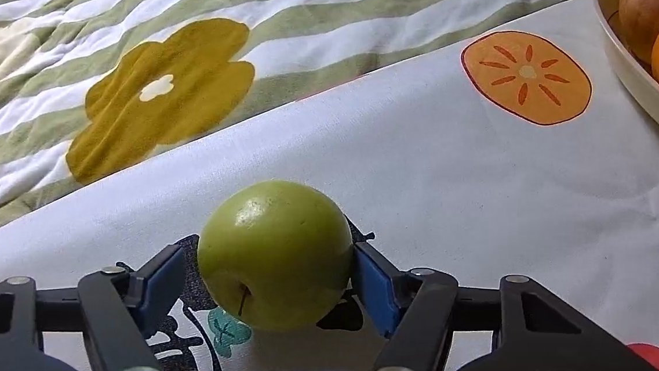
Q1. Suppose the orange at column 524, row 73 stays put and the green apple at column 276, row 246 gets nudged away from it. Seen from the camera, does the green apple slide left or right?
[1] right [2] left
A1. [2]

Q2. If things can only be pushed rightward in the camera's view, which of the green apple or the orange at column 524, row 73 should be pushed to widen the gap between them?
[1] the green apple [2] the orange
A2. [2]

Q3. Which of the green apple or the orange at column 524, row 73 could the wrist camera touch with a shorter straight move?
[1] the green apple [2] the orange
A3. [1]

